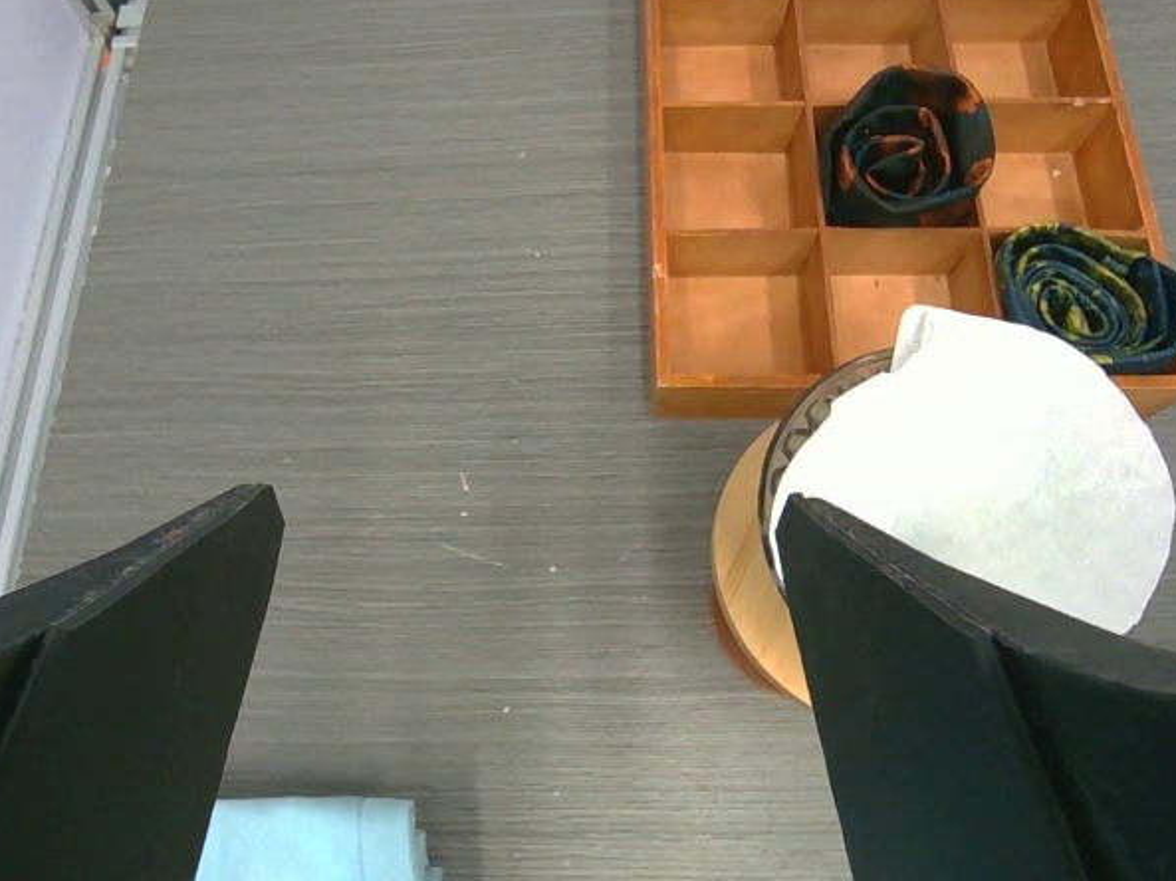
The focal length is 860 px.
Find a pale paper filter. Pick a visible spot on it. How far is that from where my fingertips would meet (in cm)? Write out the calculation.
Where the fingertips would meet: pixel (522, 513), depth ~ 14.9 cm
Pale paper filter: pixel (984, 453), depth ~ 23.3 cm
Forward = object depth - fingertip depth = 23.3 - 14.9 = 8.4 cm
Right of the fingertips ~ 12.5 cm
Down from the fingertips ~ -0.6 cm
Distance = sqrt(forward**2 + right**2 + down**2) = sqrt(8.4**2 + 12.5**2 + (-0.6)**2) = 15.1 cm
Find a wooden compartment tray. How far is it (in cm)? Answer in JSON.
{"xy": [786, 290], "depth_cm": 48.8}
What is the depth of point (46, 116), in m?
0.590
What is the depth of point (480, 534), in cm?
45.4
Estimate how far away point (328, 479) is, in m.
0.470
